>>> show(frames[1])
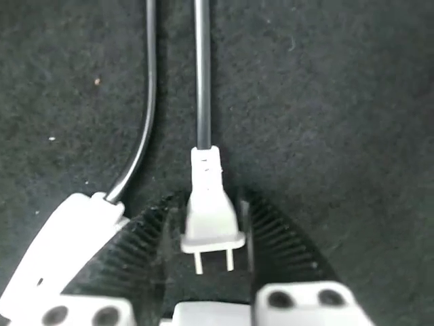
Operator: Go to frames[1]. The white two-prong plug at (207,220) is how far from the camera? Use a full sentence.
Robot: The z-distance from the camera to the white two-prong plug at (207,220) is 112 millimeters.
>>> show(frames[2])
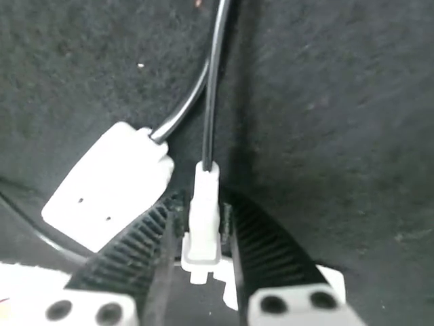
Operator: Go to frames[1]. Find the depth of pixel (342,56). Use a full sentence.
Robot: Pixel (342,56) has a depth from the camera of 98 millimeters.
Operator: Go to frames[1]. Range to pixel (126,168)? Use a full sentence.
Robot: Pixel (126,168) sits 109 millimeters from the camera.
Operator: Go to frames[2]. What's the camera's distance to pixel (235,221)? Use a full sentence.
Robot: Measured from the camera, pixel (235,221) is 109 millimeters away.
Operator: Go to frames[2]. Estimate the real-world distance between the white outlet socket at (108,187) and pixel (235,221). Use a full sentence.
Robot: Going straight from the white outlet socket at (108,187) to pixel (235,221) covers 47 millimeters.
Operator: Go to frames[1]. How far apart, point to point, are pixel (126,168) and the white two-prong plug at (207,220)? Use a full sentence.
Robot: The distance from pixel (126,168) to the white two-prong plug at (207,220) is 34 millimeters.
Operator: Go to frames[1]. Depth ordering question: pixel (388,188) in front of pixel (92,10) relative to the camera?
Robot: no
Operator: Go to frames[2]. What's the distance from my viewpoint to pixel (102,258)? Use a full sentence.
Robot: The z-distance from the camera to pixel (102,258) is 91 millimeters.
